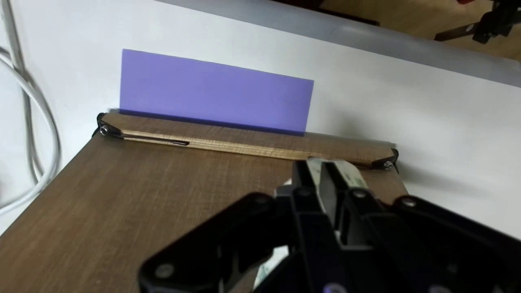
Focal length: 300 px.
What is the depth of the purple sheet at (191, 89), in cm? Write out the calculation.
Real size ≈ 25.7 cm
Edges: (121, 79), (309, 107)
Apparent size = sqrt((309 - 121)^2 + (107 - 79)^2) = 190 px
Depth = focal length * real size / apparent size = 300 * 25.7 / 190 = 40.6 cm
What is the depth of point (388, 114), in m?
0.42
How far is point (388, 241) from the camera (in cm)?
9.1
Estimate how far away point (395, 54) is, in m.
0.40
